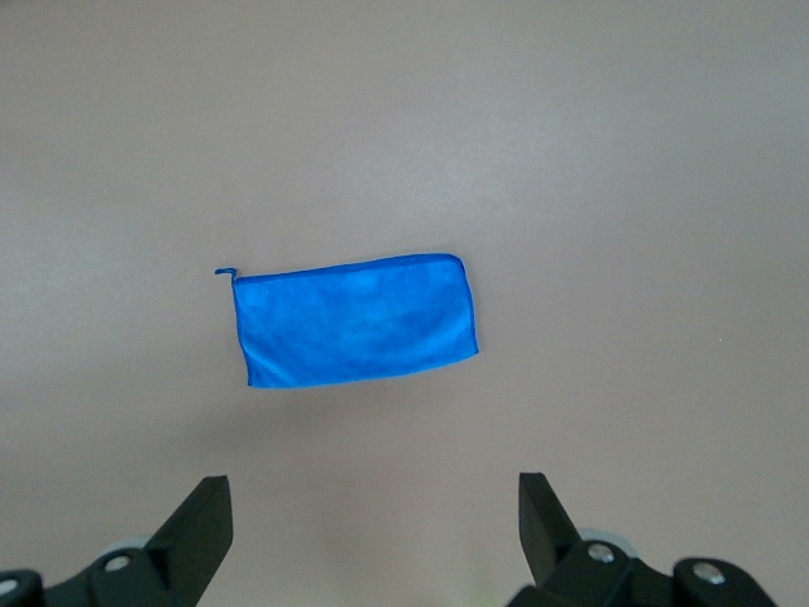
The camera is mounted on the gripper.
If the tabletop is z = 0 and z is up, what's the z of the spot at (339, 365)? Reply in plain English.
Measured up from the tabletop, the spot at (339, 365) is at 0.0 inches.
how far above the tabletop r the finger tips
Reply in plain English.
To bring its tips level with the tabletop, the hand must descend 18.3 inches.
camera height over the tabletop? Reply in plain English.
The camera is 24.4 inches above the tabletop.
